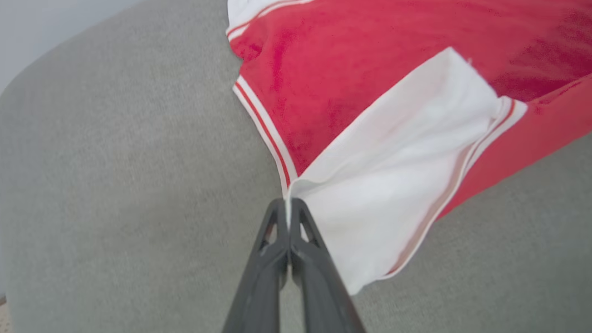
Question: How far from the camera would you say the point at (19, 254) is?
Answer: 27.7 cm or so.

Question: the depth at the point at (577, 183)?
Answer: Looks like 23.6 cm.

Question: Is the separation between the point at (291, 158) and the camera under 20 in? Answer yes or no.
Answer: yes

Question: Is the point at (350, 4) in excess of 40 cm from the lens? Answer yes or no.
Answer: no

